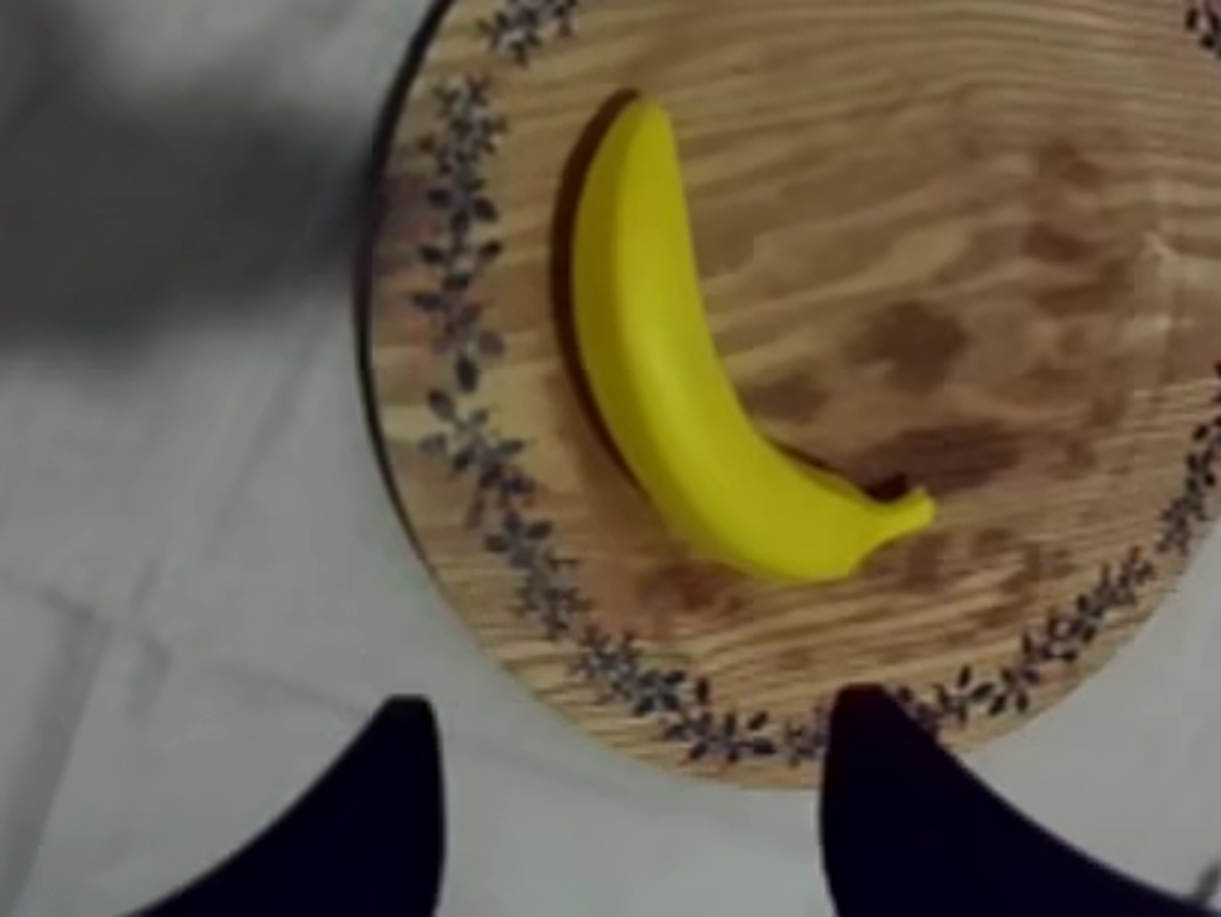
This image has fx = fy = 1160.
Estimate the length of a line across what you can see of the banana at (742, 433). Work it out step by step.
Real size ≈ 14.0 cm
Endpoints: (566, 177), (841, 577)
Apparent size = √((841 - 566)² + (577 - 177)²) = 485 px
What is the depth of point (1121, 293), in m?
0.364
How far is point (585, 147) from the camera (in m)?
0.307
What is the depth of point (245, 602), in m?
0.314
